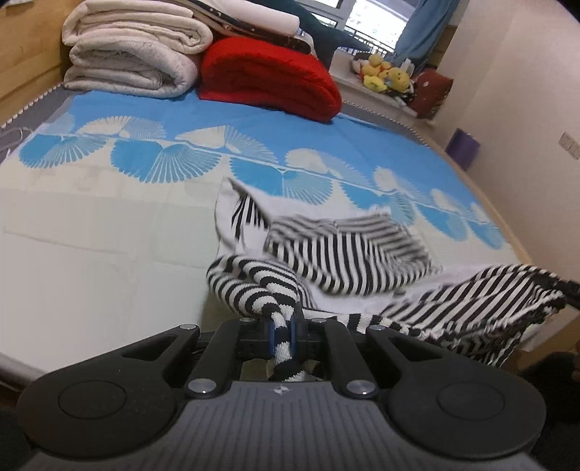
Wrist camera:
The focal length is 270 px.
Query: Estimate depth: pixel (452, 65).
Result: 136.7 centimetres
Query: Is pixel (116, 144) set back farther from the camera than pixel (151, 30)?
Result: No
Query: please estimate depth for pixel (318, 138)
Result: 92.0 centimetres
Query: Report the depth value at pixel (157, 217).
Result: 44.3 centimetres
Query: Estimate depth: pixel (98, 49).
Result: 60.5 centimetres
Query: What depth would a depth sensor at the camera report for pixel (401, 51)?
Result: 167.1 centimetres
